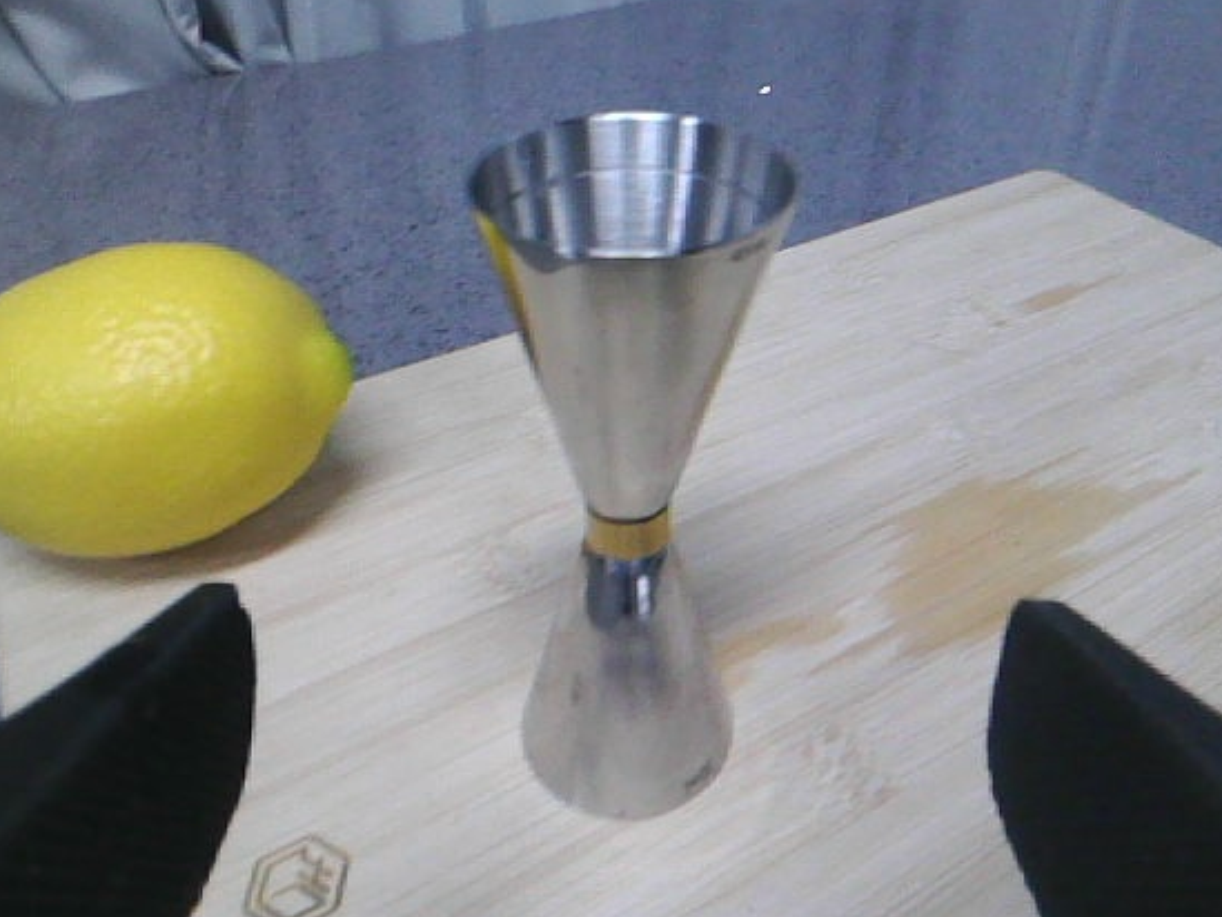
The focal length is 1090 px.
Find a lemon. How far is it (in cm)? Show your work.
Location: (145, 390)
Edge pixels: (80, 258), (193, 541)
Size in the image = √((193 - 80)² + (541 - 258)²) = 305 px
Physical size ≈ 6.4 cm
Distance from the camera = focal length × physical size / size in the image = 1090 × 6.4 / 305 = 22.9 cm
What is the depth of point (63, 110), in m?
0.529
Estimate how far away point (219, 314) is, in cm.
22.7
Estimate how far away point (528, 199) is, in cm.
16.3
